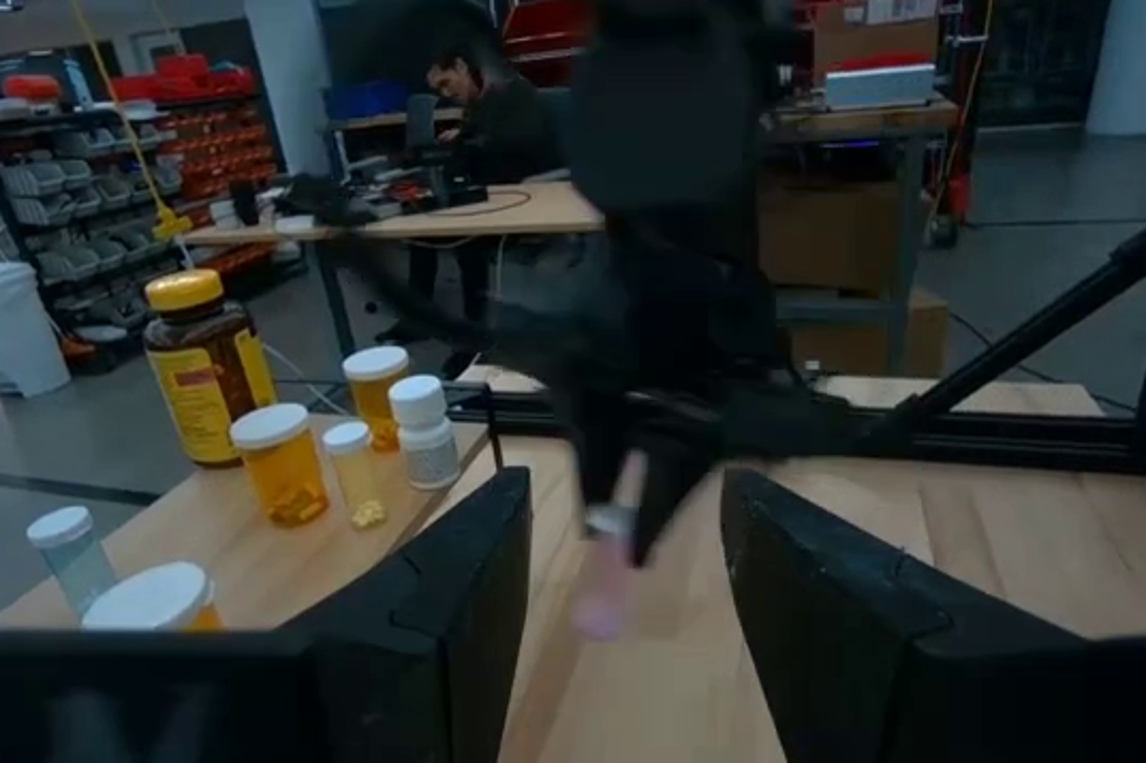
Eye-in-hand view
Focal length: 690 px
The photo shows the white cap seen at (155, 601), relative to the white-capped bottle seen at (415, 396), on the left.
Toward the white-capped bottle, the white cap seen at (155, 601) must move in the image in this vertical direction: up.
Judged by distance to the camera, the white-capped bottle versus the white cap seen at (155, 601) is farther.
